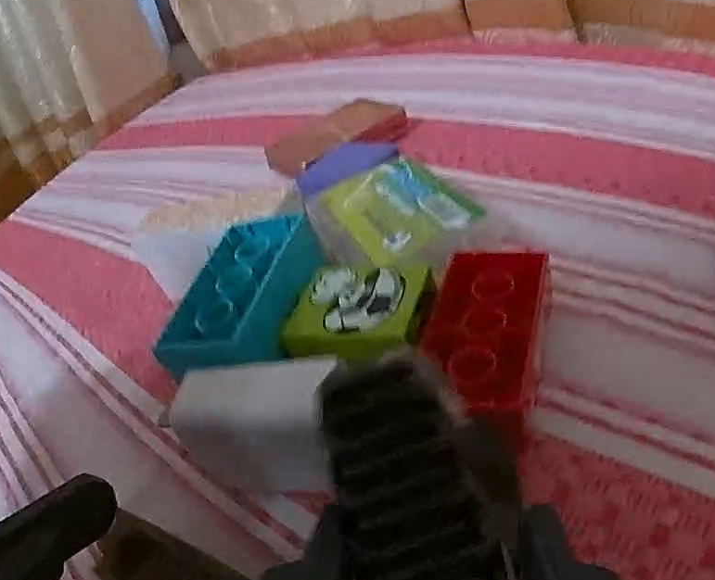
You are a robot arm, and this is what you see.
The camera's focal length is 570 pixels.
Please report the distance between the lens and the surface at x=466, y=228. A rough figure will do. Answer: around 0.19 metres
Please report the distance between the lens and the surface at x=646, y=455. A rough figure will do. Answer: around 0.13 metres
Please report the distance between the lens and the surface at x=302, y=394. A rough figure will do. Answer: around 0.14 metres
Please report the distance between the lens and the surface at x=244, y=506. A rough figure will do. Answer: around 0.16 metres
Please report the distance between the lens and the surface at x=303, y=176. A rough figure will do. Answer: around 0.28 metres
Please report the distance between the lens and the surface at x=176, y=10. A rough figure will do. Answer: around 0.63 metres
